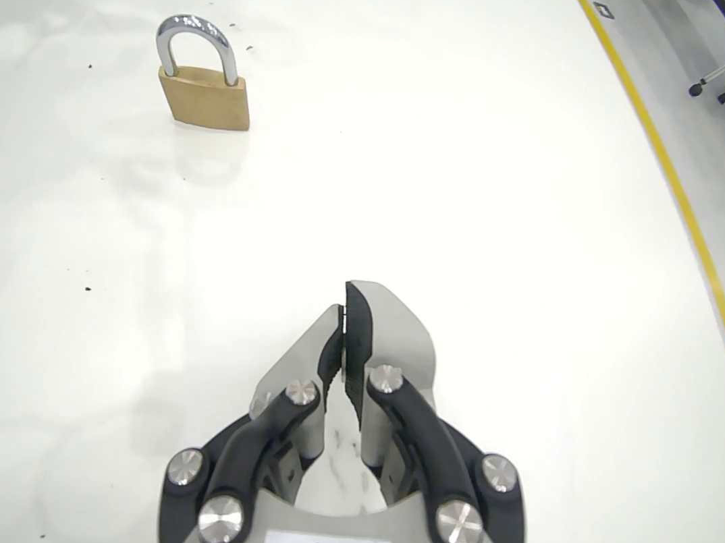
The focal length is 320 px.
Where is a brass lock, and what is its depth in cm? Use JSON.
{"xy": [206, 102], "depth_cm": 17.8}
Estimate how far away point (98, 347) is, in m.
0.155
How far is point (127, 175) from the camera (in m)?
0.179
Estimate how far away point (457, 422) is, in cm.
17.5
